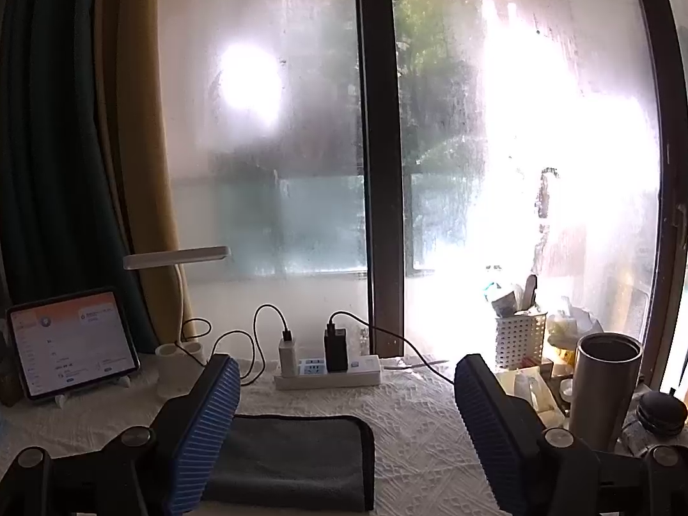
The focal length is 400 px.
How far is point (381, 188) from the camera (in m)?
0.790
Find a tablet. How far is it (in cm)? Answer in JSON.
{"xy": [70, 342], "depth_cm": 59.4}
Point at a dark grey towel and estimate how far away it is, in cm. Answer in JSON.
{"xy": [307, 463], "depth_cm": 45.6}
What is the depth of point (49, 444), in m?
0.426
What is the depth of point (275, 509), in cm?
37.9
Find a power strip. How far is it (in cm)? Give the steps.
Location: (364, 371)
Edges: (273, 376), (381, 369)
Span in pixels = √((381 − 273)² + (376 − 369)²) = 108 px
Real span ≈ 18.9 cm
Depth = focal length × real span ÷ span in pixels = 400 × 18.9 ÷ 108 = 70.0 cm
